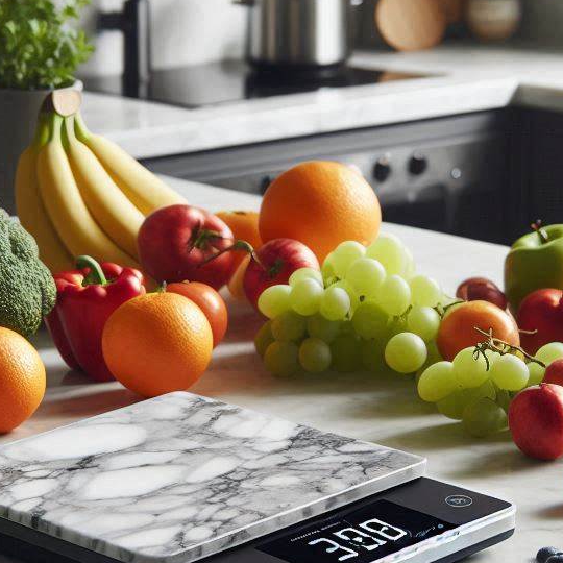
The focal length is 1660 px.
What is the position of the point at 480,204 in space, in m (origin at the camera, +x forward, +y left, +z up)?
(4.00, -0.47, 0.18)

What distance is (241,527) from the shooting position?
3.65 feet

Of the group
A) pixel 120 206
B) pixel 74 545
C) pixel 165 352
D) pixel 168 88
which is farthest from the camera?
pixel 168 88

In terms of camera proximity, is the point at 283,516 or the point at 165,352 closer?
the point at 283,516

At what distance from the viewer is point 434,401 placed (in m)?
1.52

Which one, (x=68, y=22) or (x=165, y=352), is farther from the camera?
(x=68, y=22)

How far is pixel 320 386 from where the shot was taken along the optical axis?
1602 millimetres

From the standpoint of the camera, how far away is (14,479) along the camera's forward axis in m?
1.22

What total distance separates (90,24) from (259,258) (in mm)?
2452

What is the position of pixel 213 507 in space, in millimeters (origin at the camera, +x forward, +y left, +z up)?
(1152, 47, -157)

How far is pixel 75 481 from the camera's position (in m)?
1.21

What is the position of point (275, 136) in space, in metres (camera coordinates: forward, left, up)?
(3.56, 0.01, 0.31)

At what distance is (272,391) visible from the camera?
1.59 m

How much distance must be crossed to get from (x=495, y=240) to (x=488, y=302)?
2482 millimetres

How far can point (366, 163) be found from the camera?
12.3 feet

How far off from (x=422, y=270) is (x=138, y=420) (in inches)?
29.1

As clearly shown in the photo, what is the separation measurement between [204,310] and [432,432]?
29cm

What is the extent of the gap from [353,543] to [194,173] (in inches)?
93.2

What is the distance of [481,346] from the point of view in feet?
4.79

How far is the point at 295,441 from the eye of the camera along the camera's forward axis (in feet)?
4.24

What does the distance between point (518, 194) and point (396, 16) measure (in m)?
0.74

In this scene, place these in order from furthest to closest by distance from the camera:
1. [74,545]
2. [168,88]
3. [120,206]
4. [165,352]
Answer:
[168,88] > [120,206] > [165,352] > [74,545]

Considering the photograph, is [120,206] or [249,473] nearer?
[249,473]
